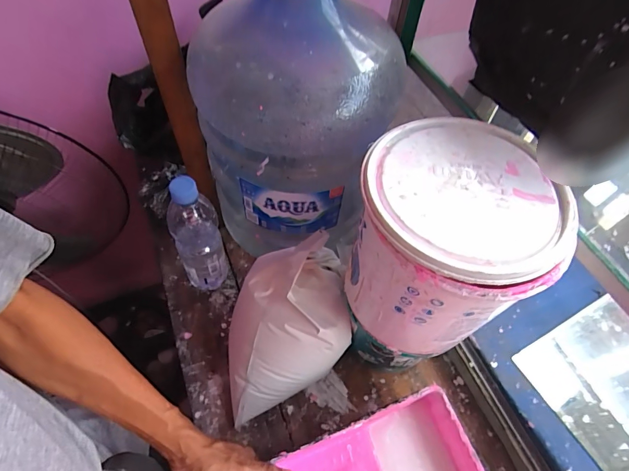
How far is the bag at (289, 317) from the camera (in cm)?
51.6
